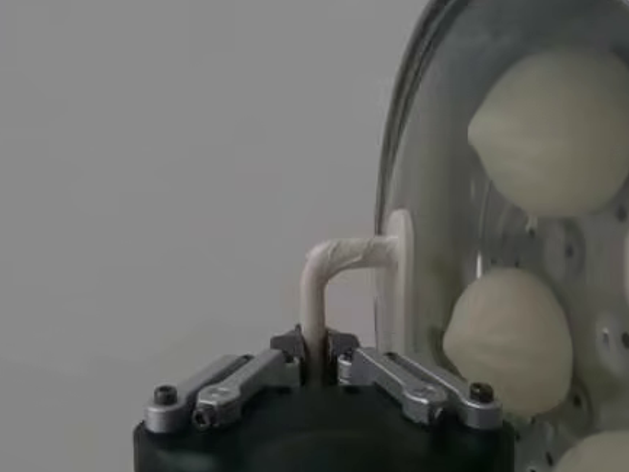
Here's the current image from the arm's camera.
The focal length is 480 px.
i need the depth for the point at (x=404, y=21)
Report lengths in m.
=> 0.593m.
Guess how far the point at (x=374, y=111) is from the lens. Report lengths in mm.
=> 571mm.
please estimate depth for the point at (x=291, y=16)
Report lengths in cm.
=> 57.2cm.
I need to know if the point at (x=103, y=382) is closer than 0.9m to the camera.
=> Yes.
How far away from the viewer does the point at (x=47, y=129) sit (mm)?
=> 478mm.
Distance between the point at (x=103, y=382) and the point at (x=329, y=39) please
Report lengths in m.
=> 0.456m.
